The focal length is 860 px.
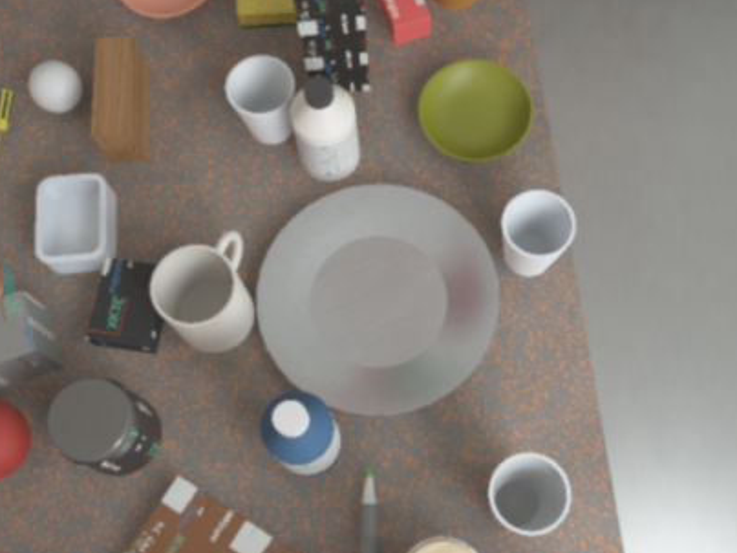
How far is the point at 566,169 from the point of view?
167.6cm

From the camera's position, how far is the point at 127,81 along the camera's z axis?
0.969 meters

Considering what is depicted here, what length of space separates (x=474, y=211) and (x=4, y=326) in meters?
0.506

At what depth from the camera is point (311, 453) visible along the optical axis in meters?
0.778

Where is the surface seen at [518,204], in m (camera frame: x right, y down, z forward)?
(0.155, -0.074, 0.892)

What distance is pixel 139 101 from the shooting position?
0.995 meters

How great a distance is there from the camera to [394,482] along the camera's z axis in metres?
0.873

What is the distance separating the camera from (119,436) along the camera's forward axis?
0.800 meters

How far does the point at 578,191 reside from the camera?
1659 millimetres

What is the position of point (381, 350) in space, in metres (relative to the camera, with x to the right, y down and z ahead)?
(0.014, 0.079, 0.917)

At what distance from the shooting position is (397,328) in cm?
92.4

